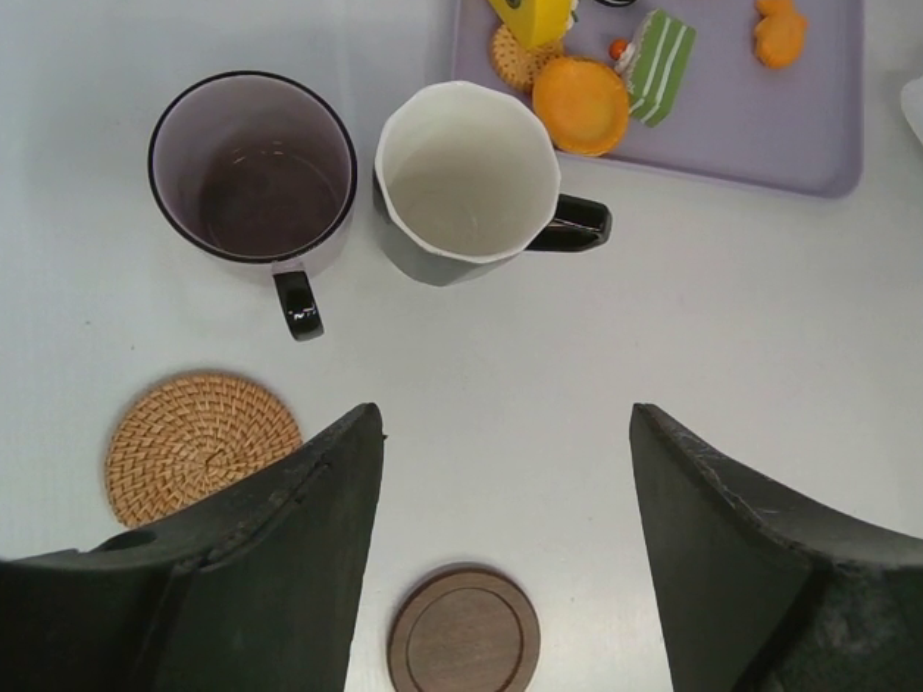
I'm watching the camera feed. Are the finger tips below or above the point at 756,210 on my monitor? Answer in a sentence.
In the shot, the finger tips are below the point at 756,210.
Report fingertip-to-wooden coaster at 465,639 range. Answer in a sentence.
The straight-line distance between the gripper tips and the wooden coaster at 465,639 is 10.6 inches.
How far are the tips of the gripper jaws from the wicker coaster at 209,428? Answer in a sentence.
The wicker coaster at 209,428 sits 10.0 inches from the gripper's fingertips.
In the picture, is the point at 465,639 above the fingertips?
No.
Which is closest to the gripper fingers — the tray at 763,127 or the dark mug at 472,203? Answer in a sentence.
Of the dark mug at 472,203 and the tray at 763,127, the fingertips are closer to the dark mug.
